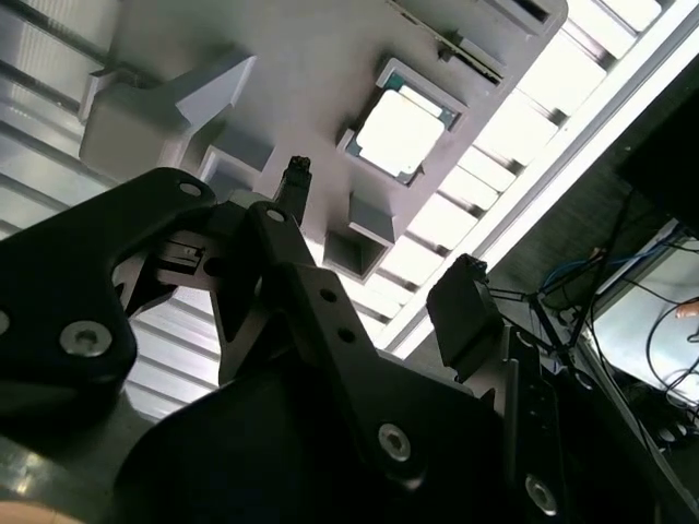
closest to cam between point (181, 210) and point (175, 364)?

Point (181, 210).

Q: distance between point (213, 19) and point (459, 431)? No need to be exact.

256 millimeters.

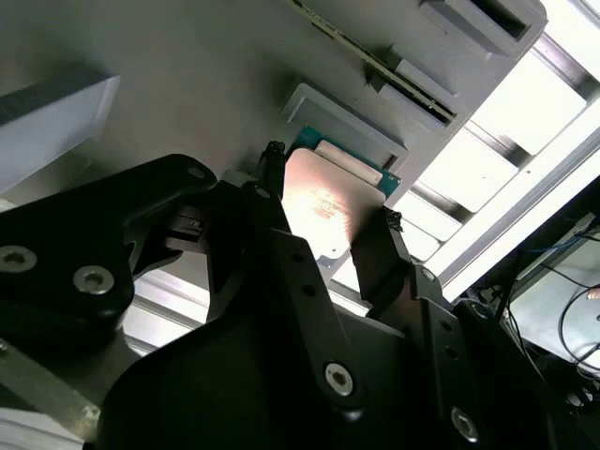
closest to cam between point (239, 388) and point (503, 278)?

Point (239, 388).

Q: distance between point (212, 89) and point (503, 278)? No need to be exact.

1320 millimeters.

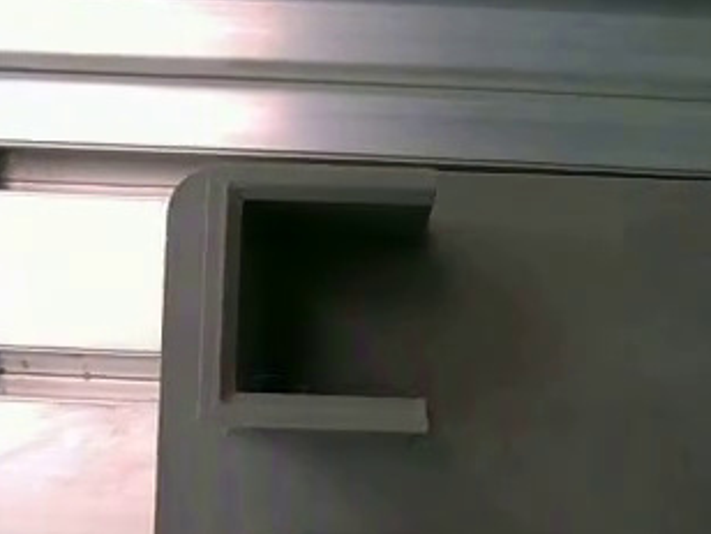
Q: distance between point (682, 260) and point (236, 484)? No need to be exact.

93 millimeters.

